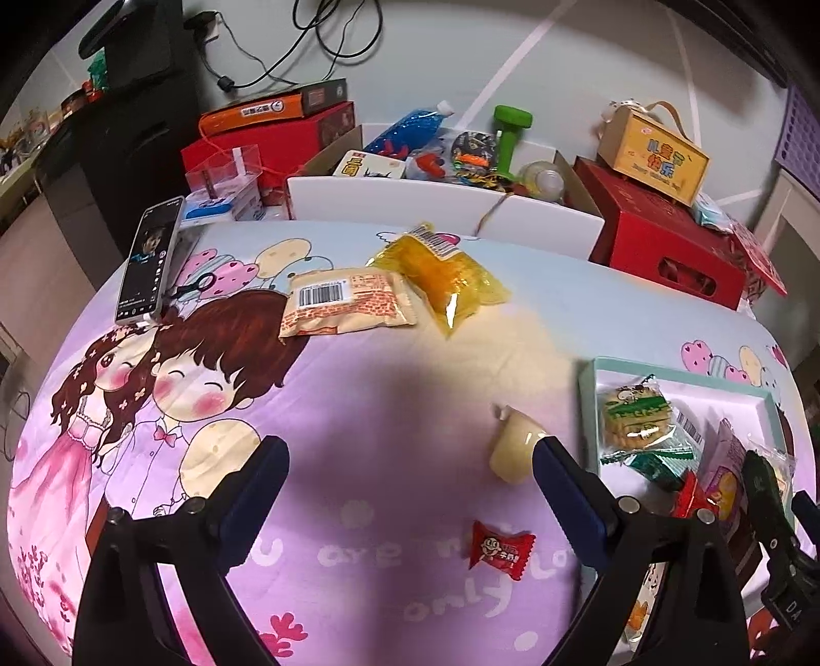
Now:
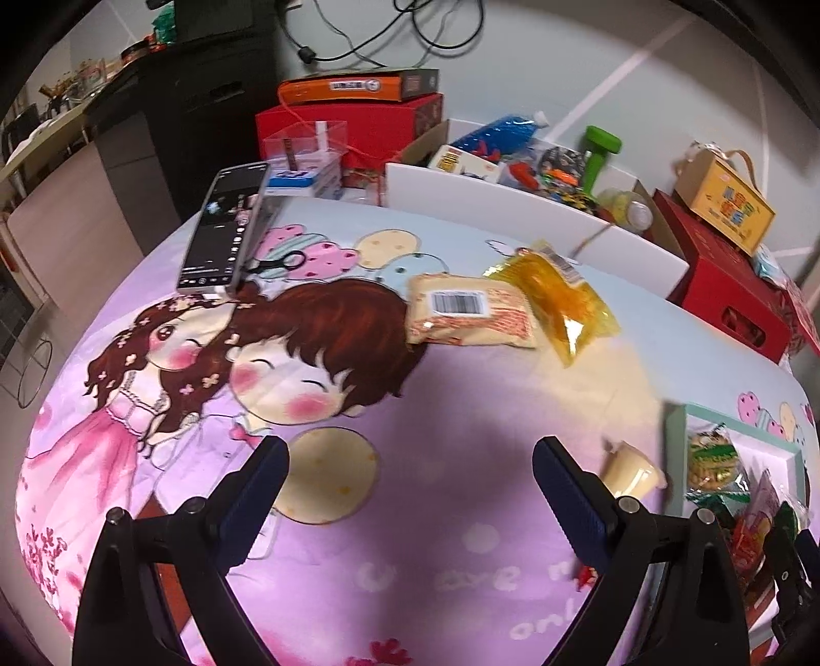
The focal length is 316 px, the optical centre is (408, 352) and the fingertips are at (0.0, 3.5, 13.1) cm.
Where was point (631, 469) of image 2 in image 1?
[519, 434]
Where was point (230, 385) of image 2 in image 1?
[153, 395]
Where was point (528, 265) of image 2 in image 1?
[402, 247]
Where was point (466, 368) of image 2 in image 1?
[342, 354]
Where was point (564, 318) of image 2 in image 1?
[438, 292]
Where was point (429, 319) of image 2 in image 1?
[295, 313]
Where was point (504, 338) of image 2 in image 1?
[375, 320]
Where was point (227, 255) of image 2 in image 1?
[151, 286]
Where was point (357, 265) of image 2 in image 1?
[256, 276]
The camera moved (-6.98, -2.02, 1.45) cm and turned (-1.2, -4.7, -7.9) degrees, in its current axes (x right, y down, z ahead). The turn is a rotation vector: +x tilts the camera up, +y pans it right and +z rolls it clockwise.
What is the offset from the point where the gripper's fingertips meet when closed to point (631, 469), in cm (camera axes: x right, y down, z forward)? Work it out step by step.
Same point in image 1: (519, 434)
Lens distortion: too large to triangulate
Depth by eye ≈ 15.1 cm
Right of the camera ≈ 13.9 cm
Down from the camera ≈ 7.3 cm
Offset = (right, down, depth) - fingertips = (13.9, 7.3, 15.1) - (0.0, 3.5, 13.1) = (13.9, 3.8, 2.0) cm
Between the fingers? no
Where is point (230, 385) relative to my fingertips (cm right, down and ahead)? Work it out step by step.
Same point in image 1: (153, 395)
Lens distortion: too large to triangulate
Depth by eye ≈ 20.0 cm
Right of the camera ≈ -12.7 cm
Down from the camera ≈ 2.4 cm
Offset = (right, down, depth) - fingertips = (-12.7, 2.4, 20.0) - (0.0, 3.5, 13.1) = (-12.7, -1.1, 6.9) cm
Between the fingers? no
